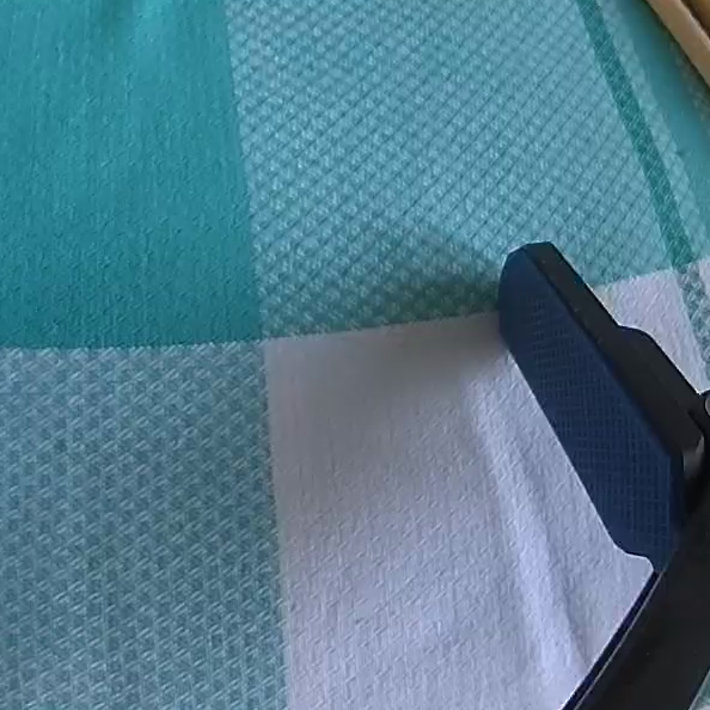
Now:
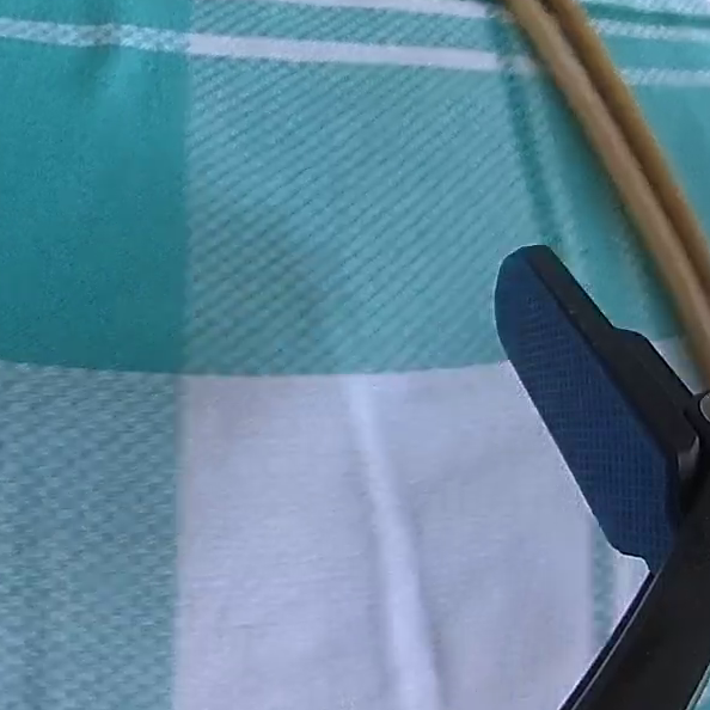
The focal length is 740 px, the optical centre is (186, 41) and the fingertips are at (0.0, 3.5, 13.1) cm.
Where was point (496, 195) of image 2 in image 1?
[577, 98]
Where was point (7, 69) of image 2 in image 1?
[23, 24]
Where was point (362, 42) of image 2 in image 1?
out of view
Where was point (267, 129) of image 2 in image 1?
[319, 53]
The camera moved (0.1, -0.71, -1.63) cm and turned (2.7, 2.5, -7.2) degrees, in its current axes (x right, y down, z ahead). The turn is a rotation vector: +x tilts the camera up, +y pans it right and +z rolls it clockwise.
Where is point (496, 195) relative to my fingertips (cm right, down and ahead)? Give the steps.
In image 1: (577, 98)
Lens distortion: too large to triangulate
Depth by eye ~ 14.8 cm
Right of the camera ~ 6.7 cm
Down from the camera ~ 3.3 cm
Offset = (right, down, depth) - fingertips = (6.7, 3.3, 14.8) - (0.0, 3.5, 13.1) = (6.7, -0.2, 1.7) cm
Would closing now pinch that exact spot? no
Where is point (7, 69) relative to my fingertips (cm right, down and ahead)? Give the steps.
In image 1: (23, 24)
Lens distortion: small
With the camera's turn undone = (23, 24) rotated by (-2.7, -2.5, 7.2) degrees = (-10, 36)
Shift in y = 36 - 69 = -33 px
Pixels from centre = 36 - 41 = -5 px
Depth = (focal length * move down - pixels from centre * move ahead) / shift = (740 * (-0.71) - (-5) * (-1.63)) / (-33) = (-525.4 - 8.15) / (-33) = -533.55 / (-33) = 16.2 cm
Right of the camera = (x - centre x) * depth / focal length = (7 - 186) * 16.2 / 740 = -3.9 cm
Down from the camera = (y - centre y) * depth / focal length = (69 - 41) * 16.2 / 740 = 0.6 cm
Offset = (right, down, depth) - fingertips = (-3.9, 0.6, 16.2) - (0.0, 3.5, 13.1) = (-3.9, -2.9, 3.1) cm
Would closing now pinch that exact spot? no
